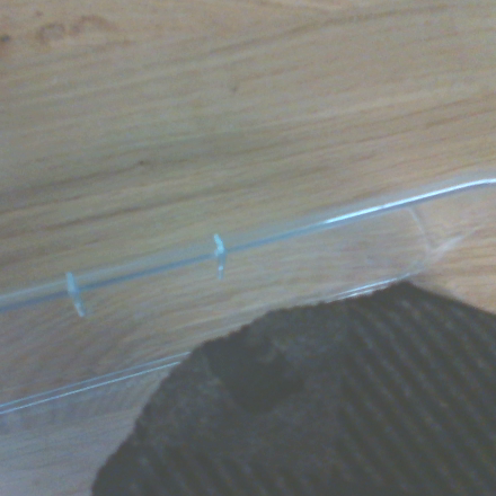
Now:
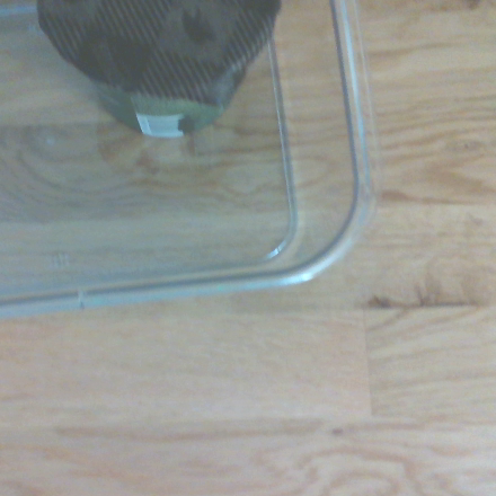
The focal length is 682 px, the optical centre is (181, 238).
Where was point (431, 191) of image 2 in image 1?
out of view
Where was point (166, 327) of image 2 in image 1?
out of view
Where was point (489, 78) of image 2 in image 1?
out of view
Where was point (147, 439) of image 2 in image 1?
out of view
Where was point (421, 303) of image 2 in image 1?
out of view
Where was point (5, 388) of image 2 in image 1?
out of view
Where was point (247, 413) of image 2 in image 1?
out of view
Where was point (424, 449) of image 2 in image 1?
out of view
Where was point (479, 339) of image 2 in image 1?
out of view
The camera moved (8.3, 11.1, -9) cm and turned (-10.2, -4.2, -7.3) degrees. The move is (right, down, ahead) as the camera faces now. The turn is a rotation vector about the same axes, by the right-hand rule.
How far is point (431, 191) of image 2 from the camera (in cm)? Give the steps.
Same point in image 1: out of view, so can't triangulate
Depth ≈ 33.2 cm
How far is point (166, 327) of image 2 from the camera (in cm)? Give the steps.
Same point in image 1: out of view, so can't triangulate
Depth ≈ 32.7 cm
